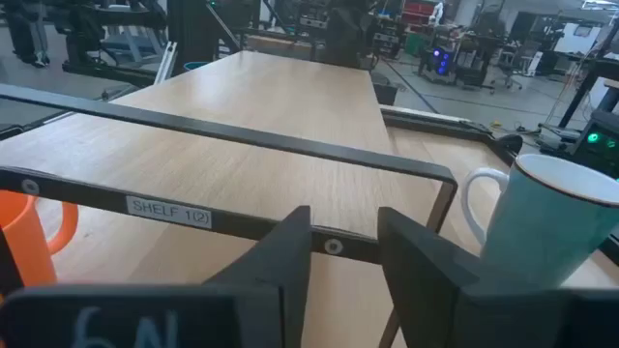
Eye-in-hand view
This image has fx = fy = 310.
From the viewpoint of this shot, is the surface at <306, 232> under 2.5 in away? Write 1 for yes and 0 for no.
0

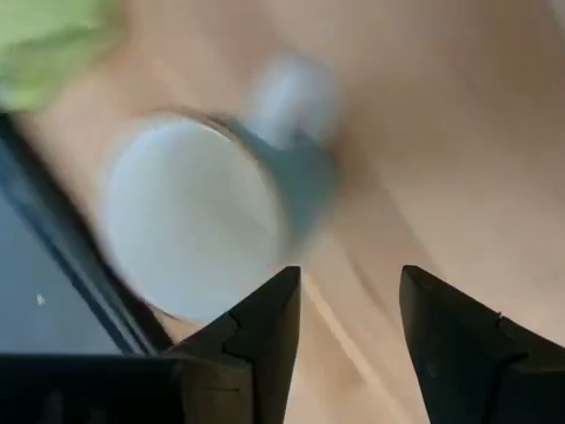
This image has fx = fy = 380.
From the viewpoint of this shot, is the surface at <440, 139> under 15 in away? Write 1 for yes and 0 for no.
1

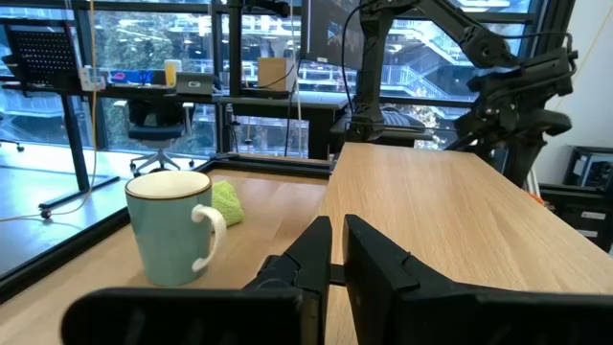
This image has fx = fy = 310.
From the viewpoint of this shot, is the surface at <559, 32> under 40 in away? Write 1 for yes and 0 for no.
1

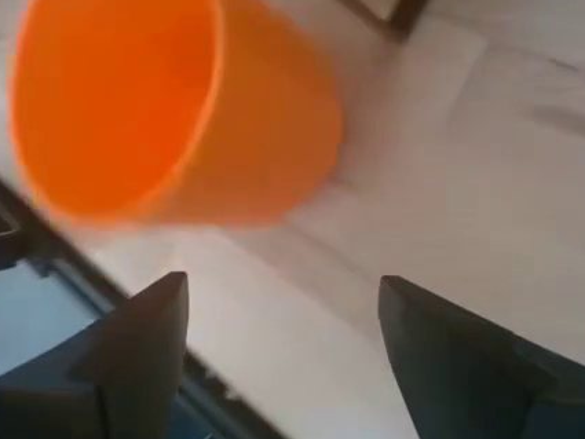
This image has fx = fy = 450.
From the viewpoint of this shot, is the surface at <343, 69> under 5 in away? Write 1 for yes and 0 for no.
0

